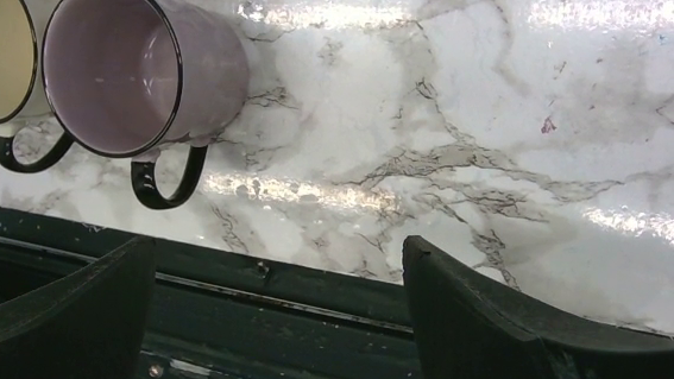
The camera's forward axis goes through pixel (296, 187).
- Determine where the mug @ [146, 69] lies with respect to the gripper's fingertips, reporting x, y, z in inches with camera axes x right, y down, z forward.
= (-3.8, -4.0, 6.6)
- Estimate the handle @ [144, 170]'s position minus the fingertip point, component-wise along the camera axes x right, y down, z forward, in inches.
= (-3.0, -1.1, 4.1)
